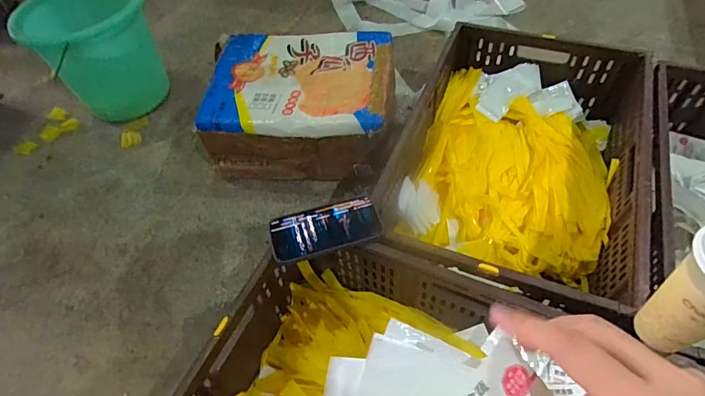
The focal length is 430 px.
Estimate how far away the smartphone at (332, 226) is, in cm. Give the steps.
Opposite edges: (271, 244), (378, 216)
Physical size across the line of sight ≈ 16.6 cm
Size in the image = sqrt((378 - 271)^2 + (244 - 216)^2) = 111 px
Distance from the camera = focal length * physical size / size in the image = 430 * 16.6 / 111 = 64.3 cm
